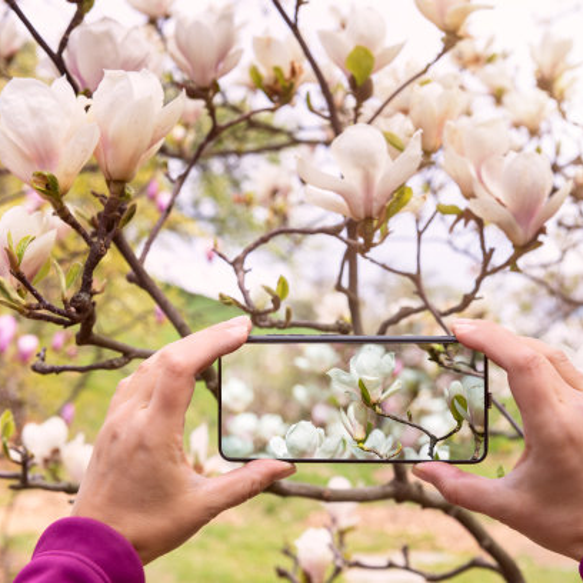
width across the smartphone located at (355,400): 9 centimeters
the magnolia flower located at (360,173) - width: 8 centimeters
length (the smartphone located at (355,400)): 19 centimeters
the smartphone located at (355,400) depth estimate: 74 centimeters
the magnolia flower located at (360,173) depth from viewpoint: 75 centimeters
